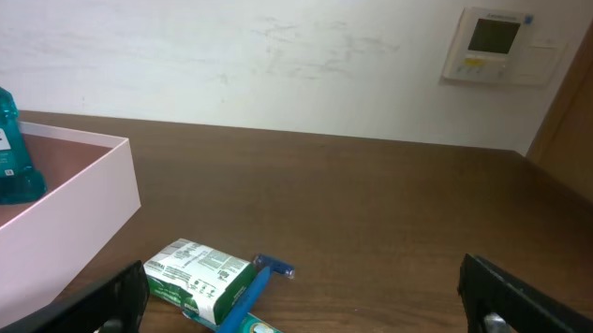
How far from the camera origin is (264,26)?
0.527 m

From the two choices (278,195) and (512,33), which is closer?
(278,195)

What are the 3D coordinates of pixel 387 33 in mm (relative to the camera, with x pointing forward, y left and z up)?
(543, -163, 239)

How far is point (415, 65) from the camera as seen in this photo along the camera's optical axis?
0.575 metres

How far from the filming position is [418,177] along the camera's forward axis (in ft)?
1.714

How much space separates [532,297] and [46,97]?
74.5cm

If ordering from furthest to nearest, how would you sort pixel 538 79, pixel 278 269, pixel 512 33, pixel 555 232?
pixel 538 79
pixel 512 33
pixel 555 232
pixel 278 269

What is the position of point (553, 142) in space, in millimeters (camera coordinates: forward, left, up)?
(642, -542, 50)

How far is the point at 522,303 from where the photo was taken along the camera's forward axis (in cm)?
6.5

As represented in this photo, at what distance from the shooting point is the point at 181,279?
0.247 m

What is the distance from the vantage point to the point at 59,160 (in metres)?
0.317

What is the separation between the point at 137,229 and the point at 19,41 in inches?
17.93

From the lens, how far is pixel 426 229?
40.0 centimetres

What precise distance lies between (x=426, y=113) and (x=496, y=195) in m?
0.209

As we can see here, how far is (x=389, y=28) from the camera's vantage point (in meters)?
0.539

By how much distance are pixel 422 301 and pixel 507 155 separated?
51.1 cm

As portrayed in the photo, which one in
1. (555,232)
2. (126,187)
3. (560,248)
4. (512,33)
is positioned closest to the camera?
(126,187)

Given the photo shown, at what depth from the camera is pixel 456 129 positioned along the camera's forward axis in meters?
0.649

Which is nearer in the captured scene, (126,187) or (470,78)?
(126,187)

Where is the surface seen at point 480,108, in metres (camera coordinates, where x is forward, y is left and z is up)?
(0.628, -0.379, 0.119)

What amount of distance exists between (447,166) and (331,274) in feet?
1.231

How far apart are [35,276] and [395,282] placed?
0.313 metres

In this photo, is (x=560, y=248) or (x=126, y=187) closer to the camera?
(x=126, y=187)
